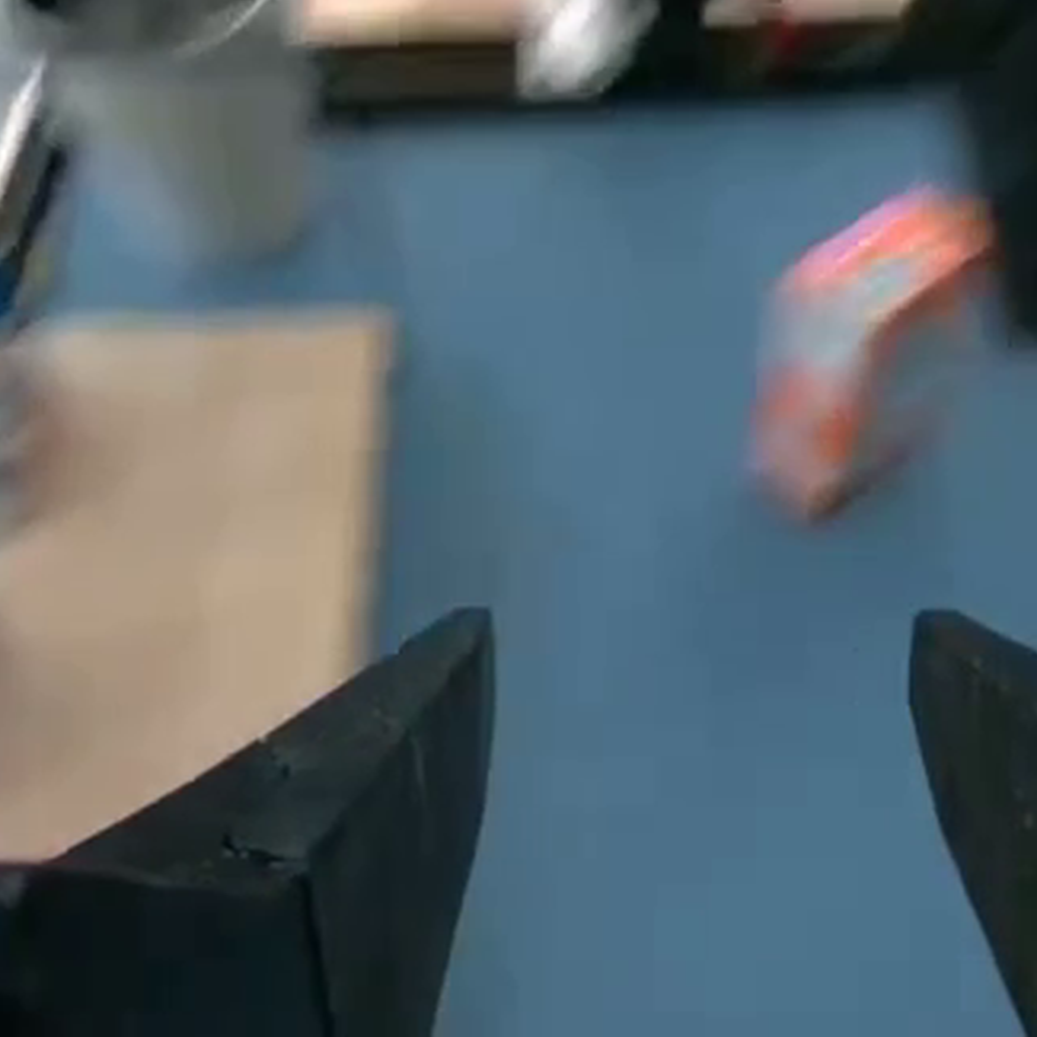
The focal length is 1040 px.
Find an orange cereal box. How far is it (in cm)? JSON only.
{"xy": [863, 320], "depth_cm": 36.3}
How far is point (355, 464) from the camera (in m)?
0.423
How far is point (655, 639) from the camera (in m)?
0.424
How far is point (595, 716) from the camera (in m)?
0.407
